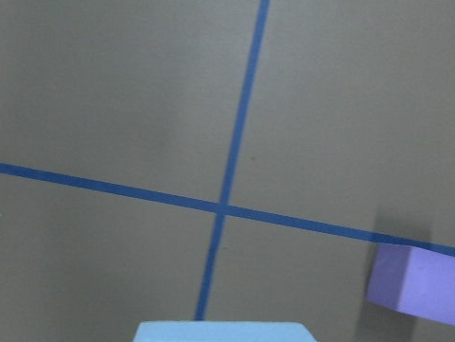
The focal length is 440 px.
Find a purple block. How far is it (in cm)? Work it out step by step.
Position in the image: (419, 282)
Endpoints: (411, 313), (427, 250)
Span in the image = √((427 − 411)² + (313 − 250)²) = 65 px
Physical span ≈ 5.9 cm
Distance from the camera = focal length × physical span / span in the image = 440 × 5.9 / 65 = 39.9 cm
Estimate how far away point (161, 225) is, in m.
0.434
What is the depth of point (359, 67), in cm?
46.2
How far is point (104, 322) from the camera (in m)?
0.423
